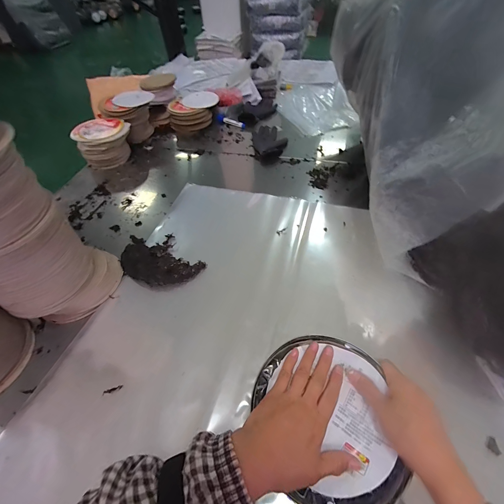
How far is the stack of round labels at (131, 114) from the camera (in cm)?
90.9
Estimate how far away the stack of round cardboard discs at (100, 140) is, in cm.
84.1
